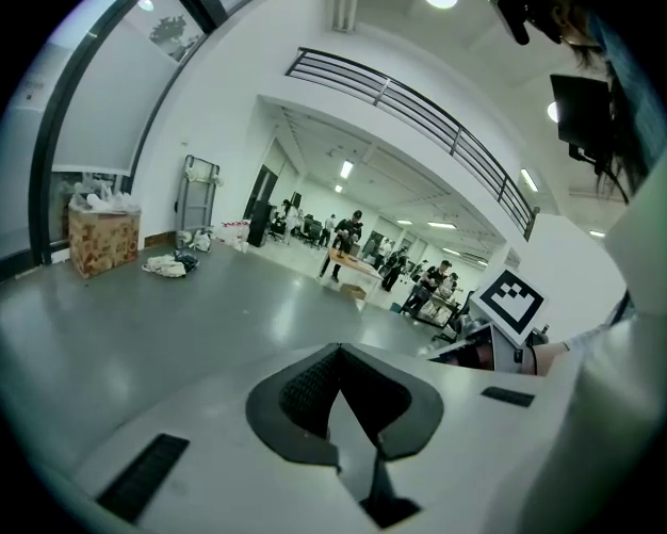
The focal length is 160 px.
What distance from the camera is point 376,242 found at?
5.853 metres

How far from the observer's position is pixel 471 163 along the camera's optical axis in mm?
2085

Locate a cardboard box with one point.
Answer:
(102, 239)

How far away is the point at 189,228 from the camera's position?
1630 millimetres

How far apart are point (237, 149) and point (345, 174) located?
2.699m

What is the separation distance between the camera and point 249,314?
126.4 cm

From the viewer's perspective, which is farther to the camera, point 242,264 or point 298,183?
point 298,183

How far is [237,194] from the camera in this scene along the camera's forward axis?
8.804 ft

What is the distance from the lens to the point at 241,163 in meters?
2.330

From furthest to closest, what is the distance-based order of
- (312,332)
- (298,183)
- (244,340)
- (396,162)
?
(298,183)
(396,162)
(312,332)
(244,340)

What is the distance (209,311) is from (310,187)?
17.164 ft

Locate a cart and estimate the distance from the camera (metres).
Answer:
(200, 196), 1.675 metres

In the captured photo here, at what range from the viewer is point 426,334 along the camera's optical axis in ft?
7.575

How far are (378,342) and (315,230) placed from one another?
4754 mm

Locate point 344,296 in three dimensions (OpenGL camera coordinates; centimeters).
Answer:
(17.5, -47.0, -250.3)

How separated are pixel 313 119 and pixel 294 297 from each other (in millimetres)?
3117

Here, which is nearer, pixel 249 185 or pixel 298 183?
pixel 249 185

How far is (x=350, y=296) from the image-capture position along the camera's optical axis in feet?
8.506

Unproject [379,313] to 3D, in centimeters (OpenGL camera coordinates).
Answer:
(71.3, -72.9, -238.7)
